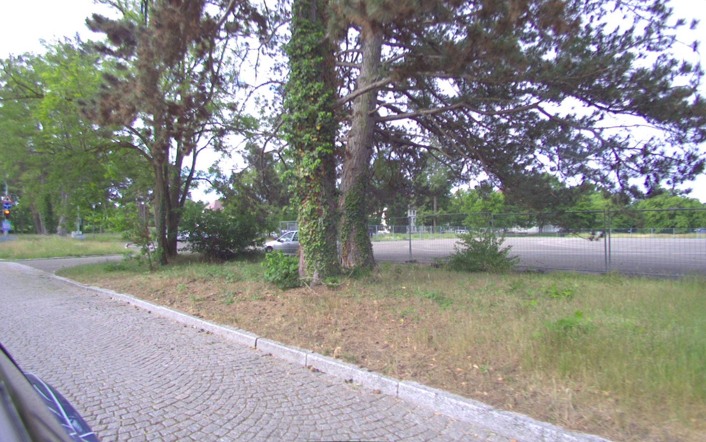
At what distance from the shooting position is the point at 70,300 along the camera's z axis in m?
8.11

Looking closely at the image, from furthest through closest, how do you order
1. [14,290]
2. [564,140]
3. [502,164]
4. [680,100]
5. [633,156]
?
[502,164] > [14,290] > [564,140] > [633,156] > [680,100]

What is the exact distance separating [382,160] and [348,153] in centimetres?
607

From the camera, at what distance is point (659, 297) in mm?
6207

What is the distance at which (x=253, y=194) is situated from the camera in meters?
14.1

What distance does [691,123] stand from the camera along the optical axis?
6890mm

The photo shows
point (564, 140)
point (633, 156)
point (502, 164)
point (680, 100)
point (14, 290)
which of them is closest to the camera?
point (680, 100)

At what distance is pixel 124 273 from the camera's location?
1166 centimetres

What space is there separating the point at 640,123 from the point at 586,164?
1316mm

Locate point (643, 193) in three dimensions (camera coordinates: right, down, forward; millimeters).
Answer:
(7200, -627, 8934)

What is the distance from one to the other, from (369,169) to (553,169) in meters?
4.92

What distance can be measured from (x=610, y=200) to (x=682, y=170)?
5.08 ft

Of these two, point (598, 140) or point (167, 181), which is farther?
point (167, 181)

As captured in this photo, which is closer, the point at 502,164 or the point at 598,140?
the point at 598,140

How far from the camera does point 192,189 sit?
18353mm

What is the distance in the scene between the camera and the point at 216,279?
9.55 meters

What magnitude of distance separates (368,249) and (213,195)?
9.98m

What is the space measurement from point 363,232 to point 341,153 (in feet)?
7.50

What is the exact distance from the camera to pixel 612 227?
11041 mm

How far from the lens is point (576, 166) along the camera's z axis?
9143 mm

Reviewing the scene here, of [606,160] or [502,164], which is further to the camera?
[502,164]

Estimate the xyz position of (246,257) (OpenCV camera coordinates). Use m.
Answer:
(-4.23, 1.53, 15.43)

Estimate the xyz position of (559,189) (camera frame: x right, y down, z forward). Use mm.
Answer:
(5927, -807, 10251)
